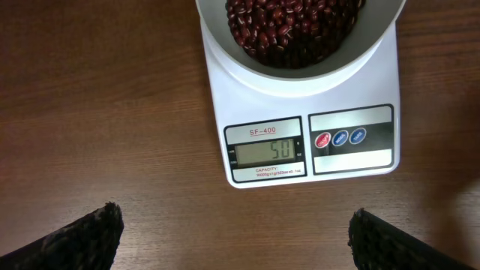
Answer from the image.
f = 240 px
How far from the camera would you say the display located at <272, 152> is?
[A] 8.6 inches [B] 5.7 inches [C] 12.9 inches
[A] 8.6 inches
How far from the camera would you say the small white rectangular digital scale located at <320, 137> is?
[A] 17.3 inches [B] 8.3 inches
[B] 8.3 inches
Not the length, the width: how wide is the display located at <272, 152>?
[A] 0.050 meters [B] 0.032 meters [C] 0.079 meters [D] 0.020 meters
[D] 0.020 meters
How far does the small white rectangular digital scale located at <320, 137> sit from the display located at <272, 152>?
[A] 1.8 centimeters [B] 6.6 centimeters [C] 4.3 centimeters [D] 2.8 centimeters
[C] 4.3 centimeters
